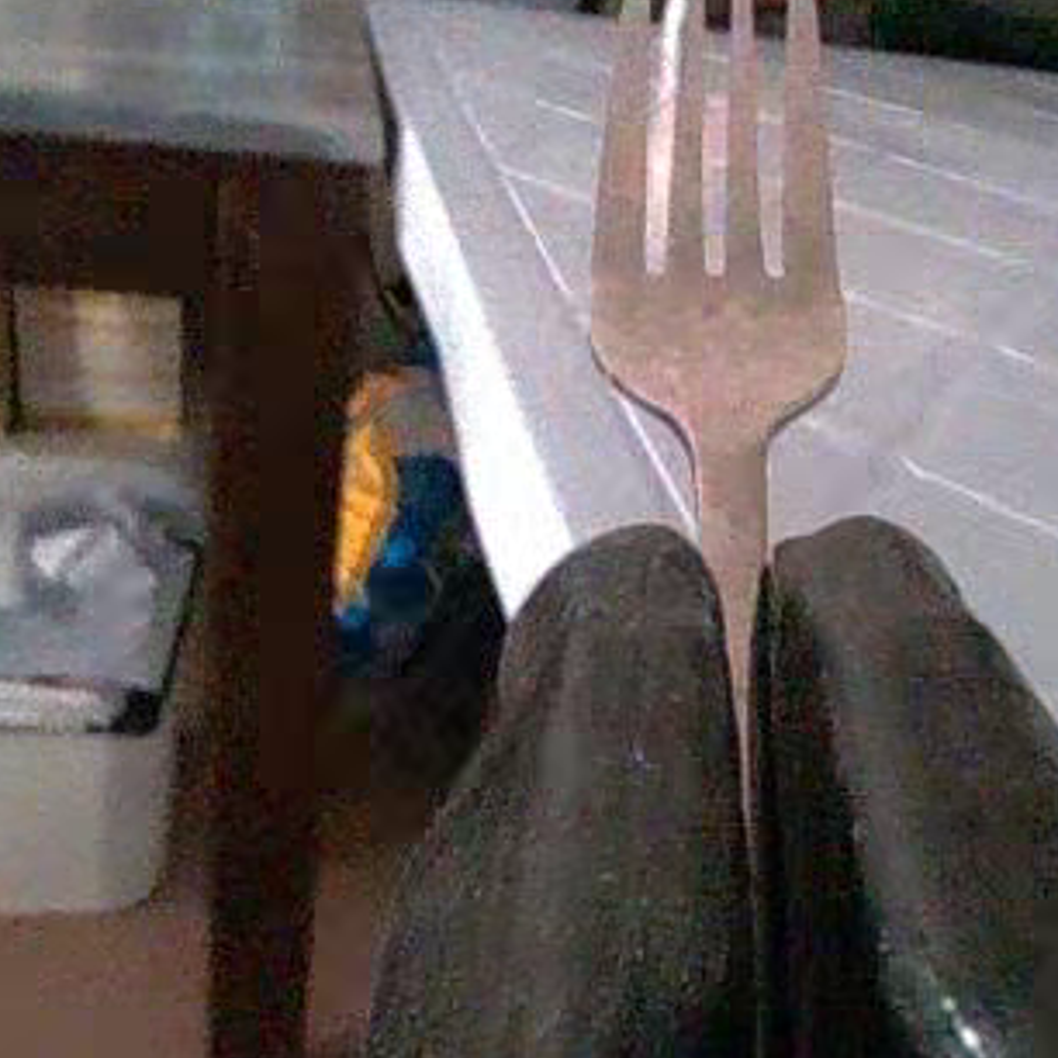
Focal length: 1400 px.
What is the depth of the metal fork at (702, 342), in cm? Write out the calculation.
Real span ~ 2.3 cm
Edge pixels: (592, 342), (845, 342)
Apparent span = 845 - 592 = 253 px
Depth = focal length * real span / apparent span = 1400 * 2.3 / 253 = 12.7 cm
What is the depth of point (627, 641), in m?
0.08
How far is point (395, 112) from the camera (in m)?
0.60
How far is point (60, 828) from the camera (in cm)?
100.5
